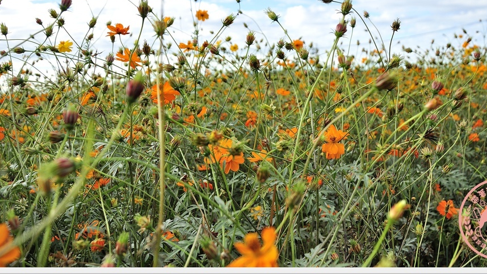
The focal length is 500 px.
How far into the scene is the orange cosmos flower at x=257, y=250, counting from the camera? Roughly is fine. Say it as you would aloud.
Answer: Forty-six centimetres
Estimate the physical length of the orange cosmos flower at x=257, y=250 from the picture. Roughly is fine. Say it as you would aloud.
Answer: Five centimetres
